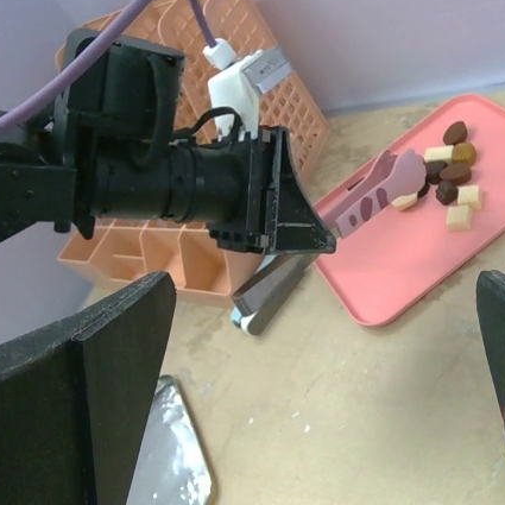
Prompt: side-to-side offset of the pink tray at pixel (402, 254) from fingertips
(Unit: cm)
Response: right by 8.4 centimeters

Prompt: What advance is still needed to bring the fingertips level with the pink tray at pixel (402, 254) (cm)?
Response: 26.4 centimeters

